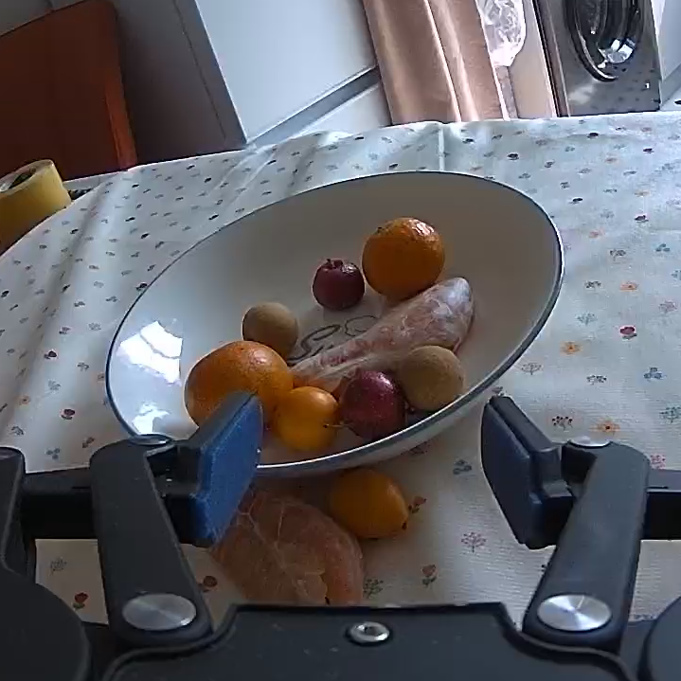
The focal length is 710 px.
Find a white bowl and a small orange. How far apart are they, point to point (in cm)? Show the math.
White bowl: pixel (497, 235), depth: about 32.5 cm
Small orange: pixel (403, 252), depth: about 32.5 cm
Difference across the image: about 4.5 cm
Depth difference = 32.5 - 32.5 = 0.0 cm
Distance = sqrt(difference across the image^2 + depth difference^2) = sqrt(4.5^2 + 0.0^2) = 4.5 cm
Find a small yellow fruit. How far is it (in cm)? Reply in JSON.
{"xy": [366, 500], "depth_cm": 22.6}
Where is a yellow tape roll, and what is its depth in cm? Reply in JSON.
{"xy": [24, 197], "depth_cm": 57.6}
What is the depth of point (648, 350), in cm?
27.0
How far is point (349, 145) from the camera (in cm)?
51.9
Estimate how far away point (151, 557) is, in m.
0.065
